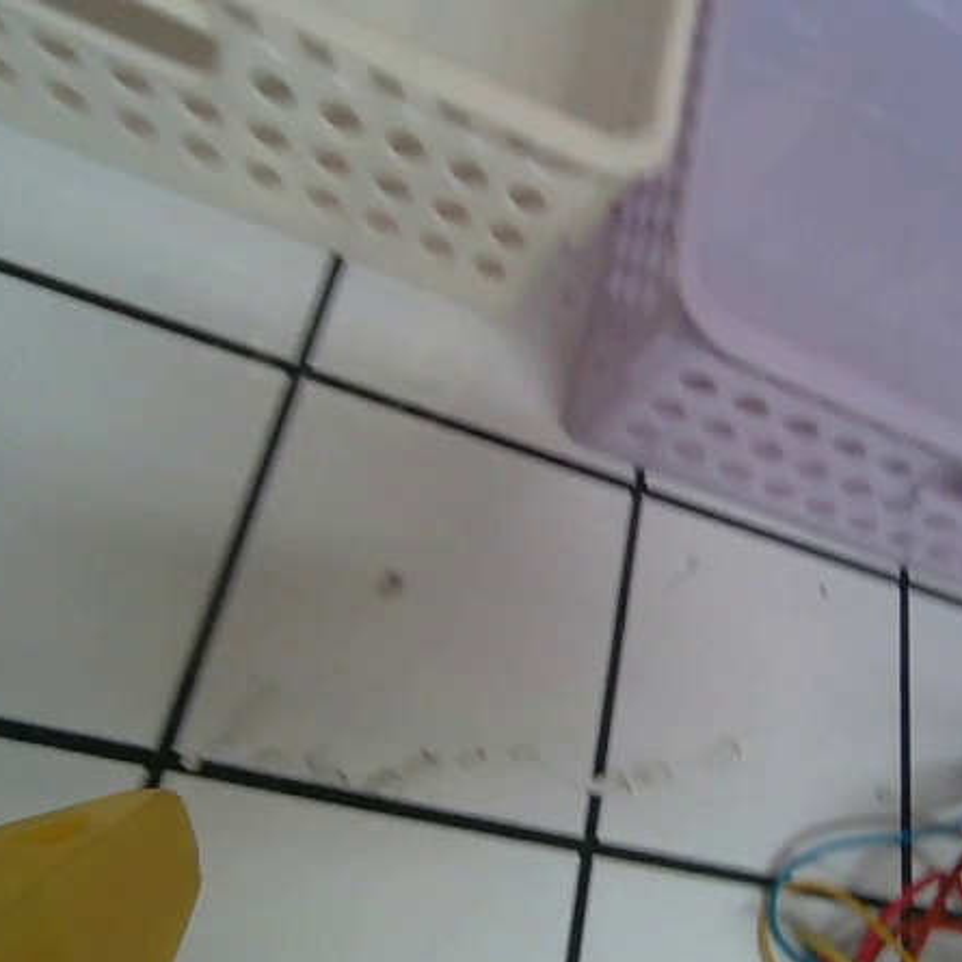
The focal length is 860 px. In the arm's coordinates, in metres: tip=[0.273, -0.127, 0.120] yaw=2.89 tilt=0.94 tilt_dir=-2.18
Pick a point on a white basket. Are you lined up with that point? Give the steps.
White basket: at (426, 139)
Spot straight below the gripper: (376, 859)
Error right in the image ≈ -0.016 m (measured in the arm's xy plane; from this camera angle, the point appears right of the landing spot)
Error up in the image ≈ 0.146 m
Image right, in the arm's axes = (cos(yaw), sin(yaw)) = (cos(2.89), sin(2.89)) = (-0.969, 0.249)
Image up, in the arm's axes = (-sin(yaw), cos(yaw)) = (-0.249, -0.969)
Move = error right * image right + error up * image up = -0.016 * (-0.969, 0.249) + 0.146 * (-0.249, -0.969) = (-0.021, -0.145) m
Goal = tip + move = (0.273, -0.127) + (-0.021, -0.145) = (0.252, -0.272) m
Distance to move = sqrt((-0.021)^2 + (-0.145)^2) = 0.147 m
Lined up (within 0.02 m)? 0.147 >= 0.02, so no
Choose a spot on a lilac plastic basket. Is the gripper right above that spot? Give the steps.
Lilac plastic basket: at (941, 301)
Spot straight below the gripper: (376, 859)
Error right in the image ≈ 0.202 m
Error up in the image ≈ 0.208 m
Image right, in the arm's axes = (cos(yaw), sin(yaw)) = (cos(2.89), sin(2.89)) = (-0.969, 0.249)
Image up, in the arm's axes = (-sin(yaw), cos(yaw)) = (-0.249, -0.969)
Move = error right * image right + error up * image up = 0.202 * (-0.969, 0.249) + 0.208 * (-0.249, -0.969) = (-0.248, -0.151) m
Goal = tip + move = (0.273, -0.127) + (-0.248, -0.151) = (0.025, -0.278) m
Distance to move = sqrt((-0.248)^2 + (-0.151)^2) = 0.290 m
Lined up (within 0.02 m)? 0.290 >= 0.02, so no
